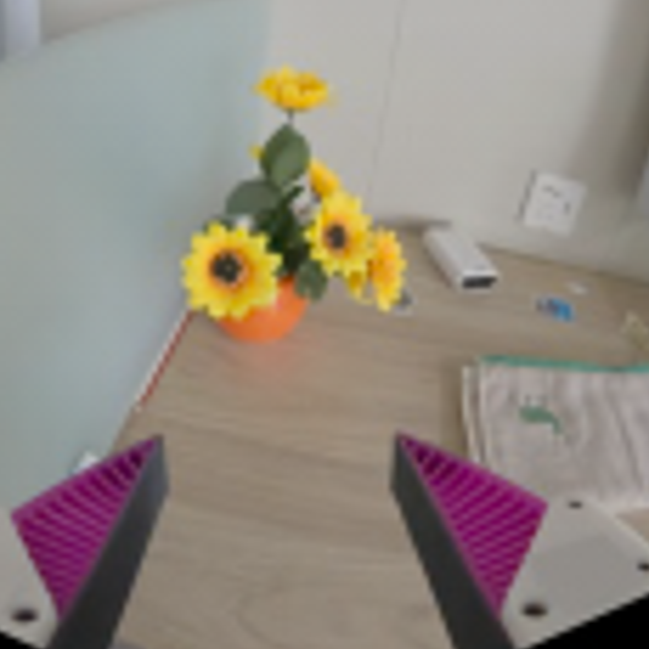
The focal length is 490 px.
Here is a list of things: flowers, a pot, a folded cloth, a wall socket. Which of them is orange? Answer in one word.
Pot
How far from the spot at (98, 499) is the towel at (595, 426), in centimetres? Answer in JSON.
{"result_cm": 50.3}
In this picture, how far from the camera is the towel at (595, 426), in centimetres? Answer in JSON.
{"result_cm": 46.8}
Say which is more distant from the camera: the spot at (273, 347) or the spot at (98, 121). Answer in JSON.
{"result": "spot at (273, 347)"}
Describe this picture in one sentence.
A gripper with two magenta ridged fingers reaches over a wooden desk that holds a pot of yellow sunflowers, a folded cloth and a few small items.
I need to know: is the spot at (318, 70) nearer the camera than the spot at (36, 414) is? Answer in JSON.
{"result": false}
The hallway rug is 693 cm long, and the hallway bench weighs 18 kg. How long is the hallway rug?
The hallway rug is 693 cm long.
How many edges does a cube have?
A cube has 12 edges.
